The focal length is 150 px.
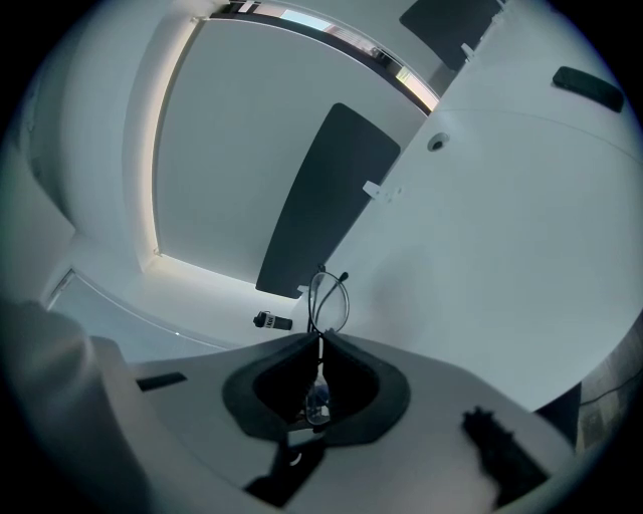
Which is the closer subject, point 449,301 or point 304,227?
point 449,301

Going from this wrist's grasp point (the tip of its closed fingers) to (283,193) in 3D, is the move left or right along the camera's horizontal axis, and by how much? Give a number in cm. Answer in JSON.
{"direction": "left", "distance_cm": 15.1}

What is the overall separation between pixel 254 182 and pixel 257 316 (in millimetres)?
635

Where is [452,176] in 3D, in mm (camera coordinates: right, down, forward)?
(258, -160, 225)

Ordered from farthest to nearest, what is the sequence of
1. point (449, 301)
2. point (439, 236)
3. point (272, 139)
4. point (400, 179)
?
point (272, 139) > point (400, 179) > point (439, 236) > point (449, 301)

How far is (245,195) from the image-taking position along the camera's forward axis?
56.2 cm

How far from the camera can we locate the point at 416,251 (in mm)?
271

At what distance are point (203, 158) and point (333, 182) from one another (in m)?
0.538

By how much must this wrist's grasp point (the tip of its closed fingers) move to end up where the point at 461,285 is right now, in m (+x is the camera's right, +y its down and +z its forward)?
(0.213, -0.010, 0.070)

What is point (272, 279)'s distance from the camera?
0.653 metres

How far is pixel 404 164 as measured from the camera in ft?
1.200

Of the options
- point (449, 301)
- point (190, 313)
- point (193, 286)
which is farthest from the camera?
point (193, 286)

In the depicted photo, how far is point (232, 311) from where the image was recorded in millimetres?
729

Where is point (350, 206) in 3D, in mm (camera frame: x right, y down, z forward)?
(89, -164, 474)

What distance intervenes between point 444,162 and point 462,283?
0.262 meters

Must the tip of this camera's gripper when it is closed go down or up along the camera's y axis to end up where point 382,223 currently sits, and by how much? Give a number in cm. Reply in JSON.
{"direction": "up", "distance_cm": 14.3}

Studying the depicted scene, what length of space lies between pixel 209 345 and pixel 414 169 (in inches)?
41.70

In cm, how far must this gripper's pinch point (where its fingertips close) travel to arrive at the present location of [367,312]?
27.0

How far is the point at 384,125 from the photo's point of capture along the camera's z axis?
0.386 m

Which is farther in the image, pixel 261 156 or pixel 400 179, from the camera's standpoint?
pixel 261 156

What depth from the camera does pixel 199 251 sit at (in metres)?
0.696

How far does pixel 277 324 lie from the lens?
28.94 inches

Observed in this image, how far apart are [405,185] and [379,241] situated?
0.542ft

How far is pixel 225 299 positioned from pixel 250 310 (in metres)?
0.156

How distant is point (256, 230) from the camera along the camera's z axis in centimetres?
66.4

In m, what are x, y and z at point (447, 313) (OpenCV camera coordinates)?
(0.188, 0.086, 0.183)

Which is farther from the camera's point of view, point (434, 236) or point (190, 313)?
point (190, 313)
